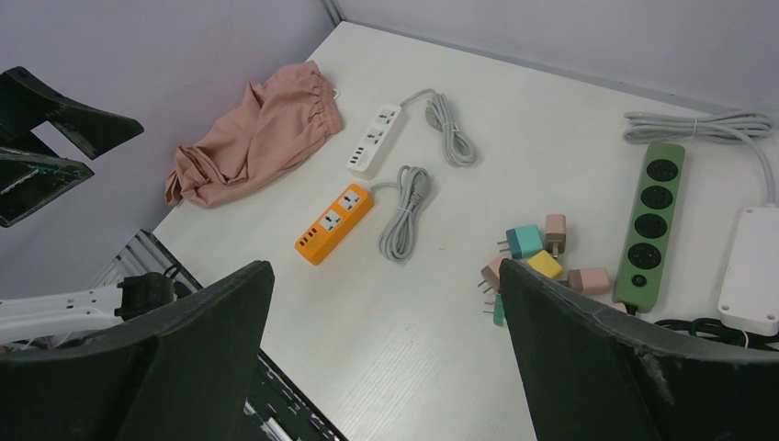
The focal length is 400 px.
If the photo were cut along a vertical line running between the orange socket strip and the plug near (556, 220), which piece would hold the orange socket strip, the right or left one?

Left.

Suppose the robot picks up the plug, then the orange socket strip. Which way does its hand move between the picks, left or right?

Left.

